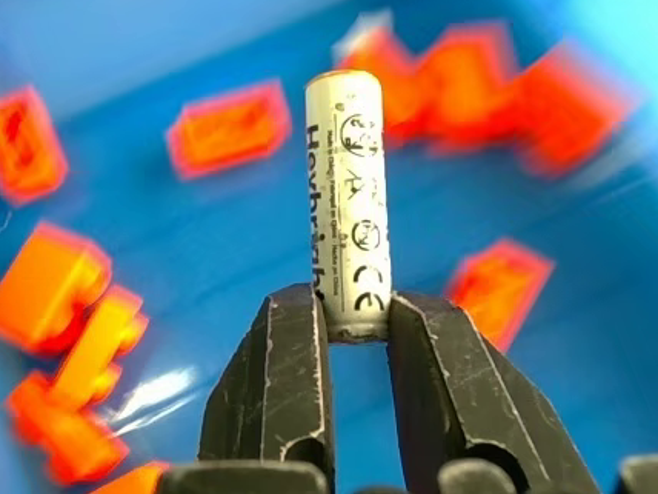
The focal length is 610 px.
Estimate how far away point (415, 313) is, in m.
0.091
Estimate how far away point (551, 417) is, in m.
0.069
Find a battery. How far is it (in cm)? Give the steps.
Pixel: (345, 154)
Edges: (341, 71), (355, 343)
Size in pixels = sqrt((355 - 341)^2 + (343 - 71)^2) = 272 px
Actual size: about 4.8 cm
Distance = focal length * actual size / size in pixels = 610 * 4.8 / 272 = 10.8 cm
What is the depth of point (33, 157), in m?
0.202
